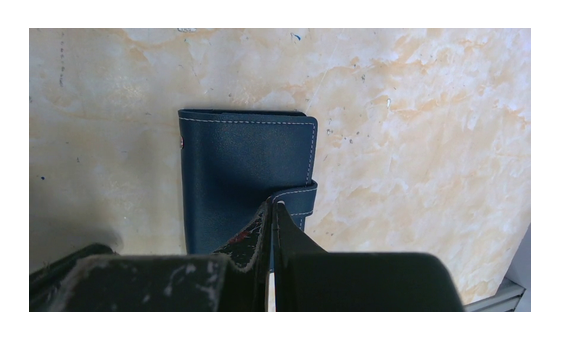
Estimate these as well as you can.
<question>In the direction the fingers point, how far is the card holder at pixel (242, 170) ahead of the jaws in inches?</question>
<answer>0.5 in</answer>
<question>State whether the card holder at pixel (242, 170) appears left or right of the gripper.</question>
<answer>left</answer>
